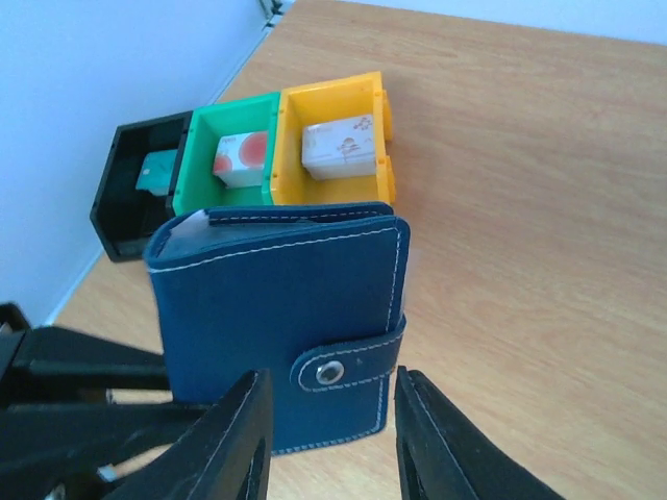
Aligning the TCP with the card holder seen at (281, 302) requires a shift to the left.
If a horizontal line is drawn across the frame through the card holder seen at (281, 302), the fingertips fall below it.
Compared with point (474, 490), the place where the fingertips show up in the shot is higher.
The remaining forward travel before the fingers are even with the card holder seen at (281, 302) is 1 inch.
